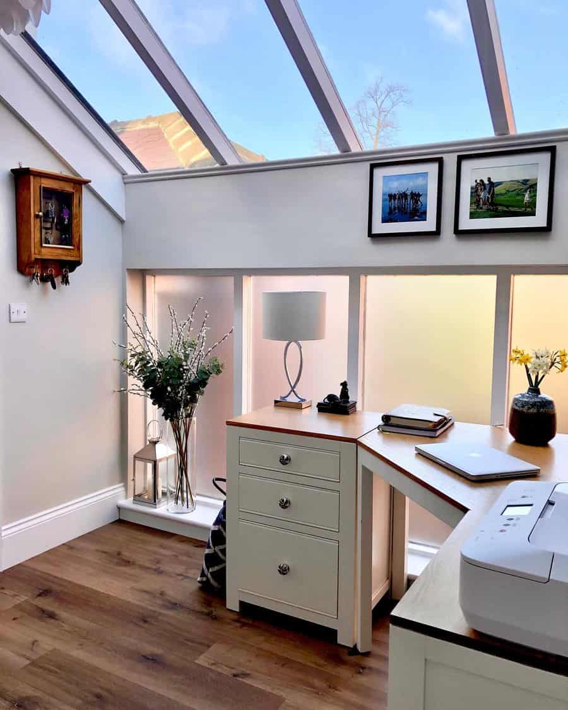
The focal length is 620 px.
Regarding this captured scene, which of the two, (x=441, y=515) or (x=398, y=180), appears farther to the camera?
(x=398, y=180)

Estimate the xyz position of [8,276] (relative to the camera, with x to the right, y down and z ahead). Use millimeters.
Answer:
(-1319, -375, 2965)

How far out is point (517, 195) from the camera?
8.05 feet

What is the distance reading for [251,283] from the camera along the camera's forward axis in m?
3.34

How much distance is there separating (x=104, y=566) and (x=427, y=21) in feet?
9.14

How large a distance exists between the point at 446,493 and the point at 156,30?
2355 millimetres

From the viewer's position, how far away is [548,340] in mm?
2576

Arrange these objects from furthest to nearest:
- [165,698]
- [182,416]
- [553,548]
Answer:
[182,416] > [165,698] > [553,548]

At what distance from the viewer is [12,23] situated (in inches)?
46.6

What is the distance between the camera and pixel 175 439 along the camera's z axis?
11.1 ft

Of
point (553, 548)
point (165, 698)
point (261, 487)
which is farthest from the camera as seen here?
point (261, 487)

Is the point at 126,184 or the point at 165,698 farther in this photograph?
the point at 126,184

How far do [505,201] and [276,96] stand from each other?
1.11 meters

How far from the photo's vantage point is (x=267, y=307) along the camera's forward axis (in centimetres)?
275

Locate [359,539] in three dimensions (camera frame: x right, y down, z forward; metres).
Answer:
(0.28, 0.69, 2.33)

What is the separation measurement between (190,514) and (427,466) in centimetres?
195

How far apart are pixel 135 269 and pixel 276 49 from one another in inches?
60.3

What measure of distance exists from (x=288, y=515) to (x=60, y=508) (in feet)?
4.86

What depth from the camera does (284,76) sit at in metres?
2.70

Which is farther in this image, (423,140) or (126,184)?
(126,184)

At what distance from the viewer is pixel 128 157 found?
11.5 feet

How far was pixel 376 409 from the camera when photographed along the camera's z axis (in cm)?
301

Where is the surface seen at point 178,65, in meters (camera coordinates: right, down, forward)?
(-0.49, -1.34, 2.86)
